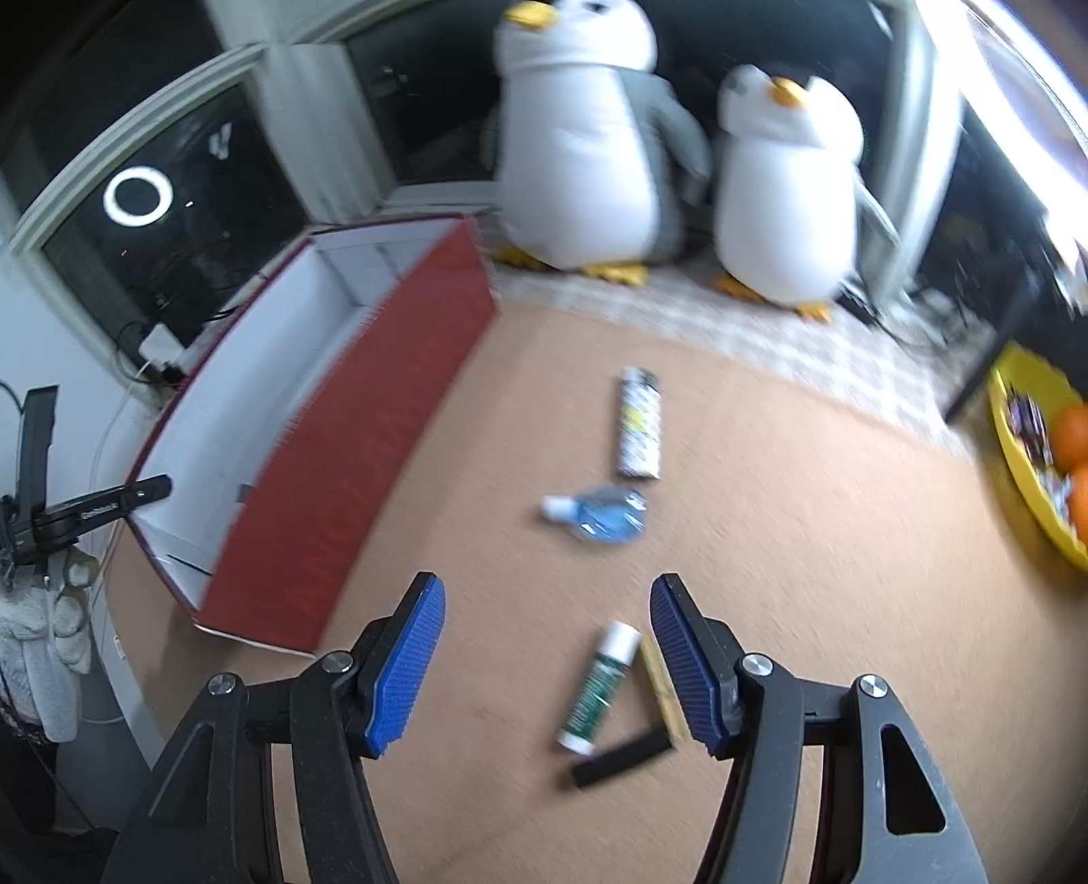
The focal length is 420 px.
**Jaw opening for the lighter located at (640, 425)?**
My estimate is 2.9 centimeters.

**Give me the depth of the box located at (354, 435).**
Maybe 23.0 centimeters.

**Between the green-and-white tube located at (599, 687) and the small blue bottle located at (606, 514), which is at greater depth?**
I think the small blue bottle.

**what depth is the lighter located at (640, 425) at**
I'd say 25.8 centimeters.

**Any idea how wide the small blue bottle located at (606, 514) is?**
My estimate is 3.0 centimeters.

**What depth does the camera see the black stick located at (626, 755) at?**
Its depth is about 16.8 centimeters.

